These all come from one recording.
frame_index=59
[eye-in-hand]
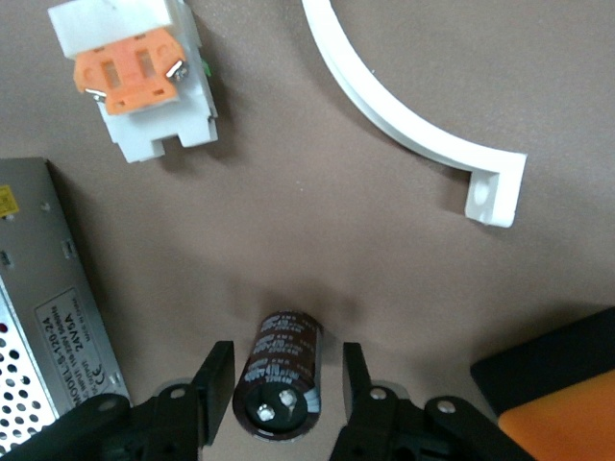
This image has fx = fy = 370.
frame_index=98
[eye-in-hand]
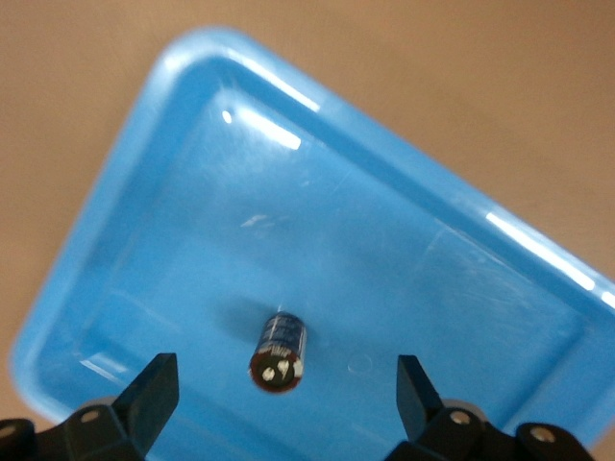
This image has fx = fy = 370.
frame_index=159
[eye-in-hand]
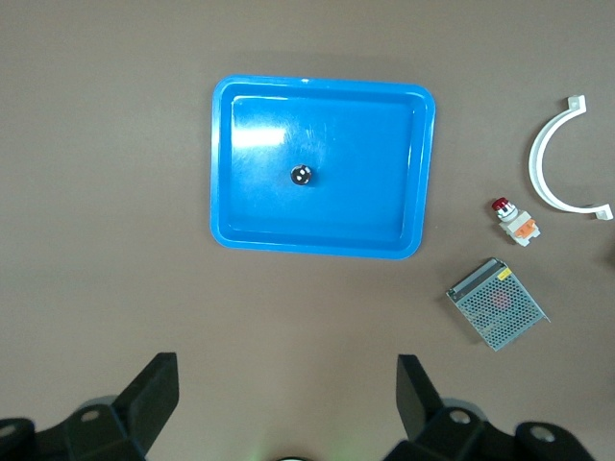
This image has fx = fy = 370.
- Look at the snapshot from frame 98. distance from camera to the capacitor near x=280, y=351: 0.20 m
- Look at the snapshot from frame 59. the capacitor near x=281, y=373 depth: 0.12 m
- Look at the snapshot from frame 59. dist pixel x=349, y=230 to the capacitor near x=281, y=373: 0.06 m
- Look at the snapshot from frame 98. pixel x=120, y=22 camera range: 0.21 m
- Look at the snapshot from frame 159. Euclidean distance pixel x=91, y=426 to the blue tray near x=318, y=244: 0.50 m
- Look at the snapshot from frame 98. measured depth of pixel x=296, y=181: 0.23 m
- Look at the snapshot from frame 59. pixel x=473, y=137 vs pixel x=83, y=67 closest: pixel x=83, y=67
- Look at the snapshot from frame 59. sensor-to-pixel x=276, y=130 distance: 0.14 m
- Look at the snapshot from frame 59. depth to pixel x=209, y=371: 0.13 m
